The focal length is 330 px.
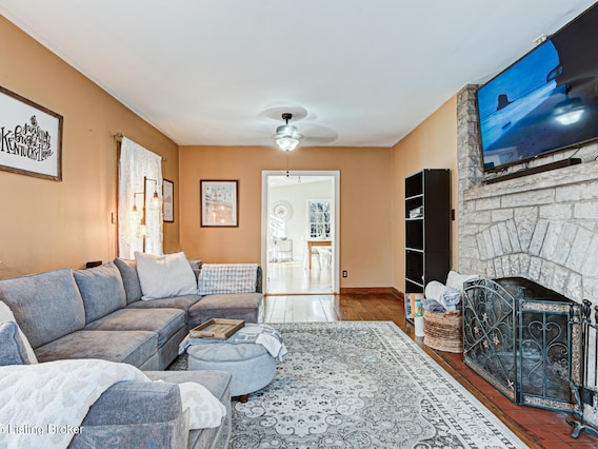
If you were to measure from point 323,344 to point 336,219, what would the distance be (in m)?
2.87

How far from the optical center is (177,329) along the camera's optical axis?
9.57ft

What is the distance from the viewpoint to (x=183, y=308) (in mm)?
3204

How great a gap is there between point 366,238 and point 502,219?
3.17 m

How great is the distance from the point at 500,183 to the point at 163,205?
4406 millimetres

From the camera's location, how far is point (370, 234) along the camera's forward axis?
19.5ft

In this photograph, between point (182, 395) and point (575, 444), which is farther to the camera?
point (575, 444)

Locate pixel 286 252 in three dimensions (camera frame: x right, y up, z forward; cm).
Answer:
(-40, -93, 1105)

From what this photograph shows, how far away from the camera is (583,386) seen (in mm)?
1982

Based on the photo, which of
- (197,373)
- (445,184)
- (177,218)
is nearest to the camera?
(197,373)

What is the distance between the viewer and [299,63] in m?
2.93

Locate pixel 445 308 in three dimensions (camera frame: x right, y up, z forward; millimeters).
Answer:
(1412, -804, 3167)

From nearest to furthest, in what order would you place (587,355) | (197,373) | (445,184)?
(197,373), (587,355), (445,184)

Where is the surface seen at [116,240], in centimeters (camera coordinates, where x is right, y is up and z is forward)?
(-203, -18, 372)

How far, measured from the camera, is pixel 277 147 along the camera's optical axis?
5880 millimetres

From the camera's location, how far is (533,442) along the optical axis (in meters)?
1.81

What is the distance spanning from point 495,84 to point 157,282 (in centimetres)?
372

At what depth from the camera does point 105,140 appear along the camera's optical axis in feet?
11.7

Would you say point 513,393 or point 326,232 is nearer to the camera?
point 513,393

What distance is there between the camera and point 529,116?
2518 millimetres

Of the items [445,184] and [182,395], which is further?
[445,184]

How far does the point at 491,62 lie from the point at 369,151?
122 inches

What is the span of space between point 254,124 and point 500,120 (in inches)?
119
